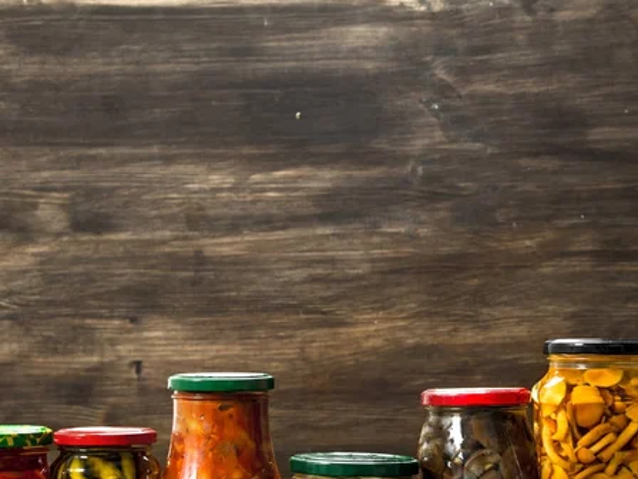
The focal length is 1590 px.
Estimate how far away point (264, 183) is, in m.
1.219
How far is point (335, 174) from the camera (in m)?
1.217
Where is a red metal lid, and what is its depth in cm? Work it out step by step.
Location: (476, 397)
Edges: (422, 397), (530, 397)
Size in pixels = 530 - 422 = 108 px
Physical size ≈ 7.2 cm
Distance = focal length × physical size / size in pixels = 1590 × 7.2 / 108 = 106.0 cm
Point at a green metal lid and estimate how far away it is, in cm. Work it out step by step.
Location: (353, 465)
Edges: (289, 462), (417, 466)
Size in pixels = √((417 - 289)² + (466 - 462)²) = 128 px
Physical size ≈ 8.3 cm
Distance = focal length × physical size / size in pixels = 1590 × 8.3 / 128 = 103.1 cm
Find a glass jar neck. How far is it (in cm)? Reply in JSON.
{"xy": [604, 361], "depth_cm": 106.2}
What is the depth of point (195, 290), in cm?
122.0
